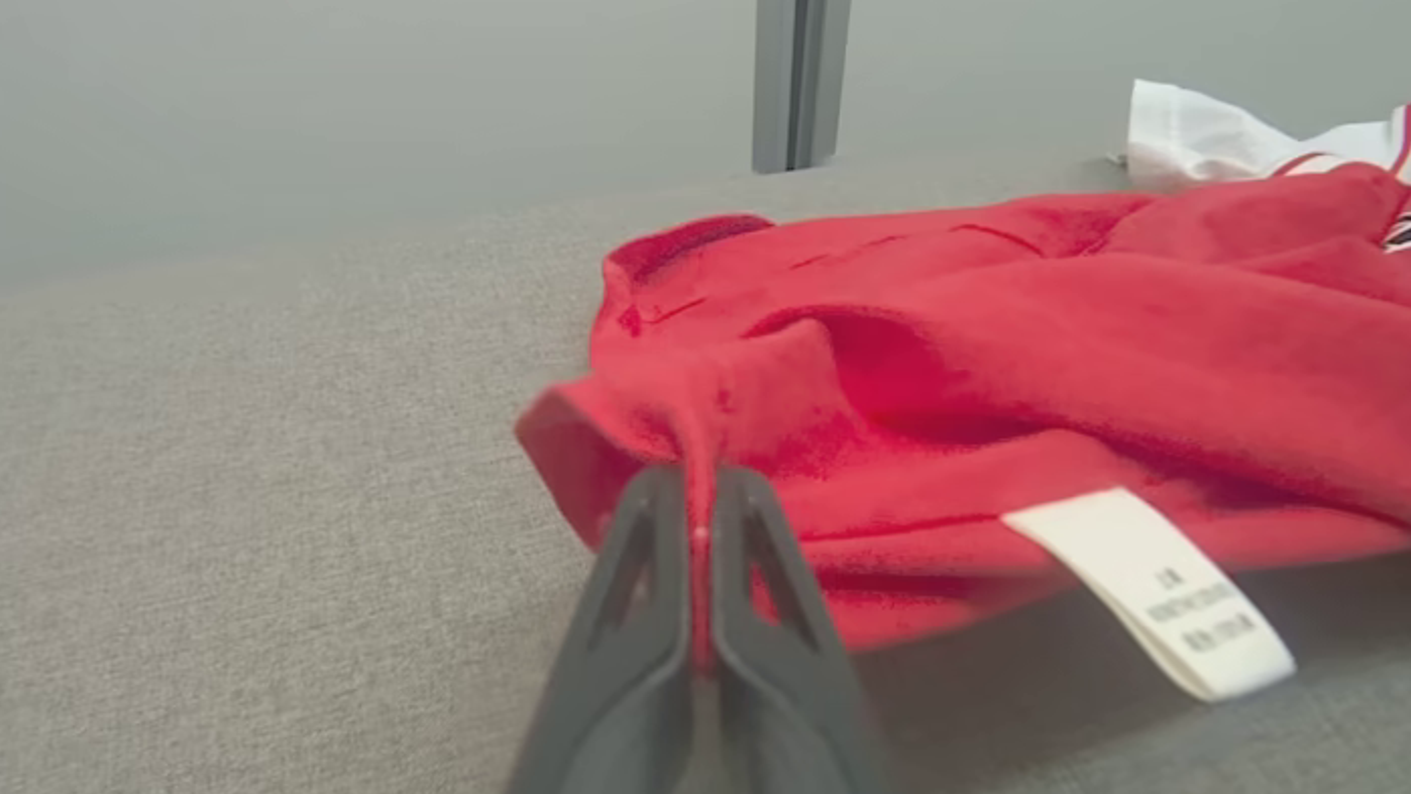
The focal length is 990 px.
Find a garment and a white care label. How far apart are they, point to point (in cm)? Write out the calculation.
Garment: at (1393, 346), depth ≈ 15.6 cm
White care label: at (1115, 542), depth ≈ 12.1 cm
Gap across the image ≈ 6.5 cm
Depth gap = 15.6 - 12.1 = 3.5 cm
Distance = sqrt(gap across the image^2 + depth gap^2) = sqrt(6.5^2 + 3.5^2) = 7.4 cm
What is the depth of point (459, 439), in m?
0.24
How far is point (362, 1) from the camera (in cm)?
54.5
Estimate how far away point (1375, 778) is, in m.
0.17
